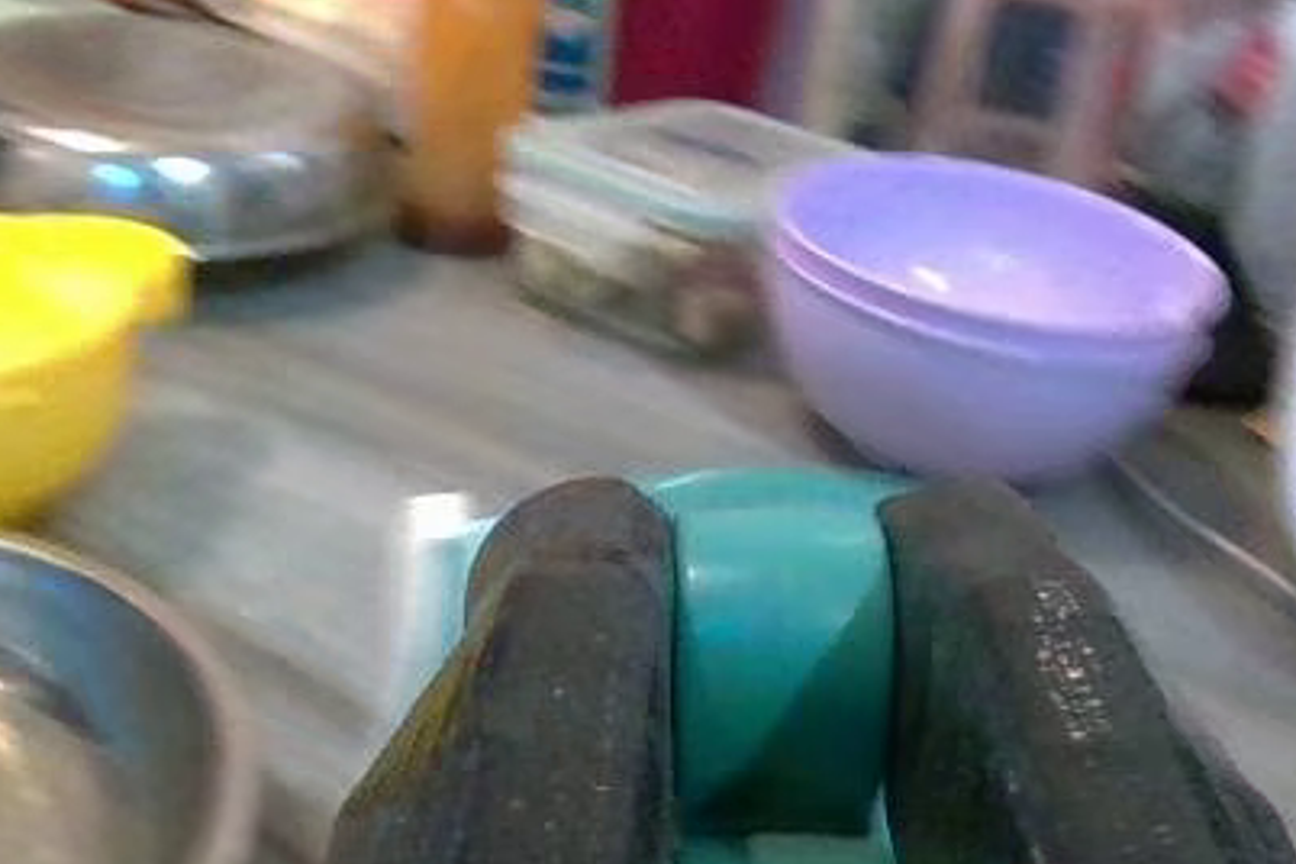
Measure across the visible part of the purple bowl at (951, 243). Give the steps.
Physical size ≈ 14.7 cm
Opposite edges: (777, 209), (1226, 299)
Size in the image = sqrt((1226 - 777)^2 + (299 - 209)^2) = 458 px
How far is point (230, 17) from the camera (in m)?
0.54
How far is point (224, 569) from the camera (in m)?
0.33
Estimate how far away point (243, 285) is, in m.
0.48
